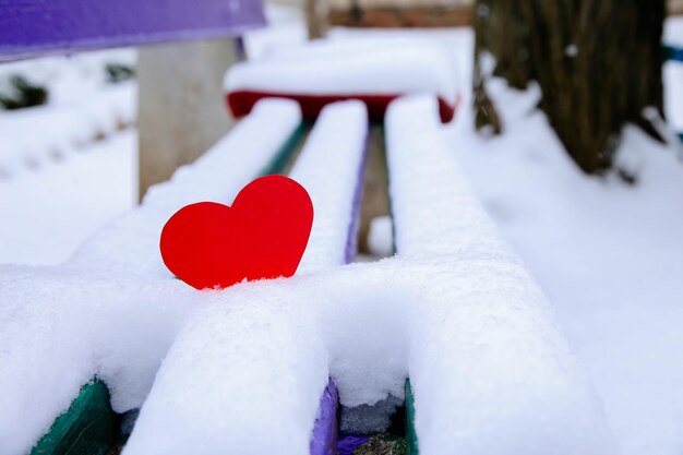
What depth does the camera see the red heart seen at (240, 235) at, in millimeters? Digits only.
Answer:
552
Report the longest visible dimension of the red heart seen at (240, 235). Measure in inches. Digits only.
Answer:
3.7
